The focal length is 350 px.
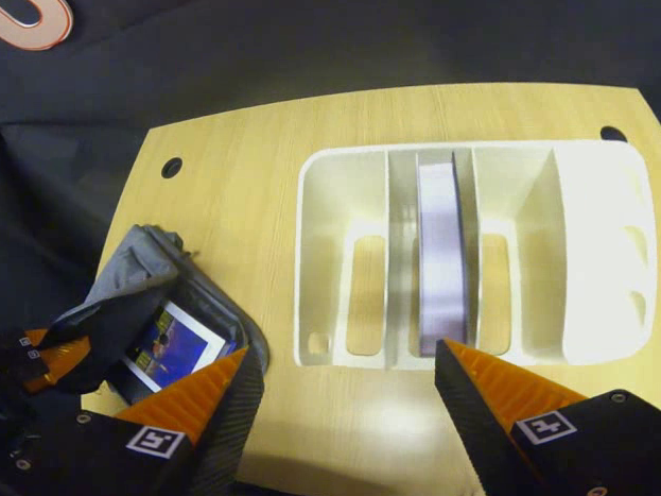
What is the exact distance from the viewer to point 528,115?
0.468 meters

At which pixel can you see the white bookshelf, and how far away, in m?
(330, 246), 0.416 m

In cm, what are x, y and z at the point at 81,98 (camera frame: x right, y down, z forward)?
(-58.2, -36.9, 55.1)

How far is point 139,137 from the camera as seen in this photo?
0.774 meters

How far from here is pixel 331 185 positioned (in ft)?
1.217

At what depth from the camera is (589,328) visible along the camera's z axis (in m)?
0.227

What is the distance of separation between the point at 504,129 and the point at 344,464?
0.630 m

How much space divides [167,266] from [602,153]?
59.7 cm

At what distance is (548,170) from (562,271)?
11.4 cm

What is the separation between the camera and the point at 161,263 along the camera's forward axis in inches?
19.88

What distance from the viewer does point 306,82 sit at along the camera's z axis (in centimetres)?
56.1

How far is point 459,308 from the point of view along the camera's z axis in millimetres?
204

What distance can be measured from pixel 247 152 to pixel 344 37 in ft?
1.010

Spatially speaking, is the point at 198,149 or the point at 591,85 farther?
the point at 198,149

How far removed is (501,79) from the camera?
1.601ft

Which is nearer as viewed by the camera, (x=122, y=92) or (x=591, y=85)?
(x=591, y=85)

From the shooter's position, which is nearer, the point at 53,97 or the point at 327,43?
the point at 327,43

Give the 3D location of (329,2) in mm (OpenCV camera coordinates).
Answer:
(-2, -376, 349)
